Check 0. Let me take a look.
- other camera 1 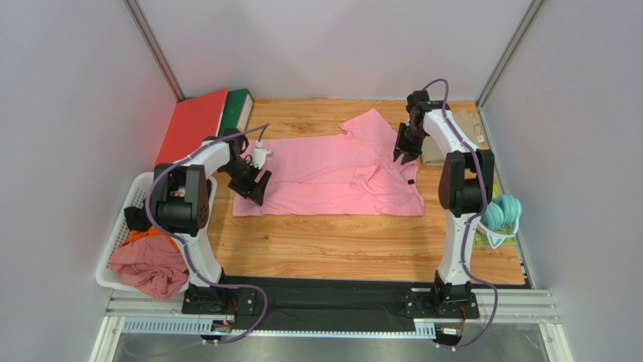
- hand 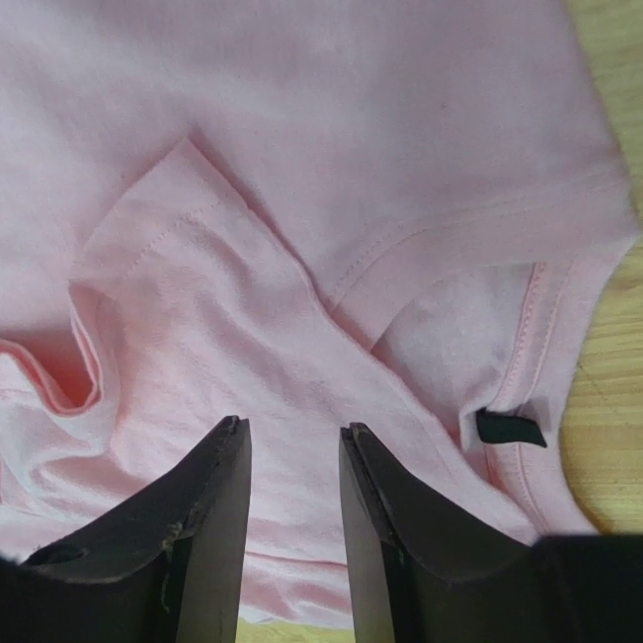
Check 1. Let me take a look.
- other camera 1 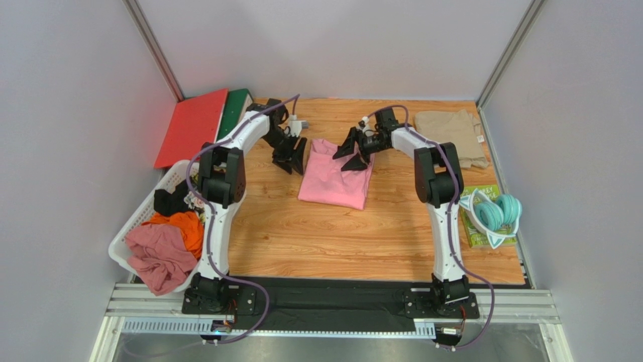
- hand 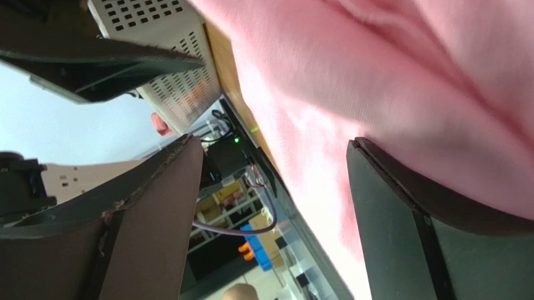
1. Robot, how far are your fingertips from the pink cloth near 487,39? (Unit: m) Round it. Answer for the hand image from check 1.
~0.08 meters
